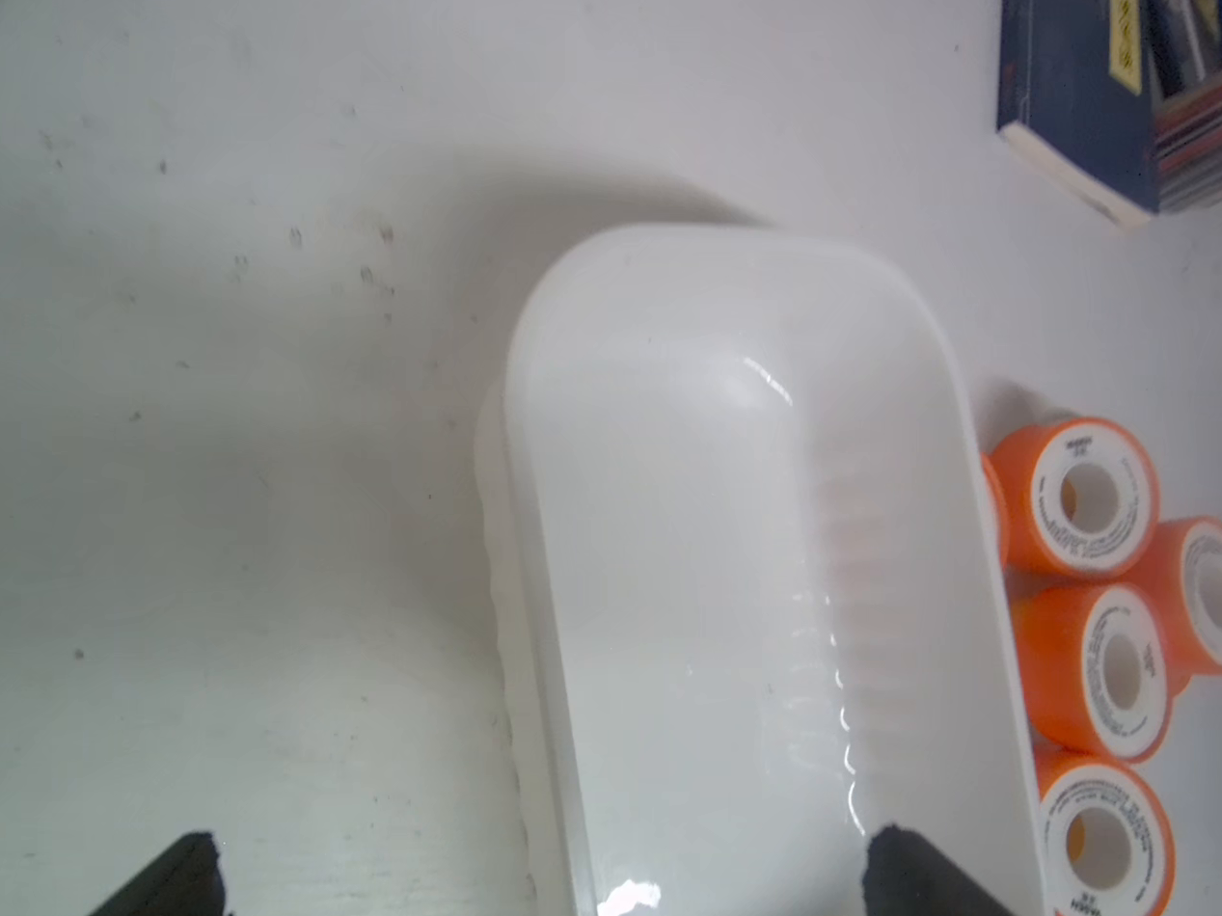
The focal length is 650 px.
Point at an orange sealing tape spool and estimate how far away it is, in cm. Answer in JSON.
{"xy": [1081, 488], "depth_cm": 30.8}
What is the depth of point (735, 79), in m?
0.28
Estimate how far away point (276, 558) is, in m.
0.18
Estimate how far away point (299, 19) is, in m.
0.20
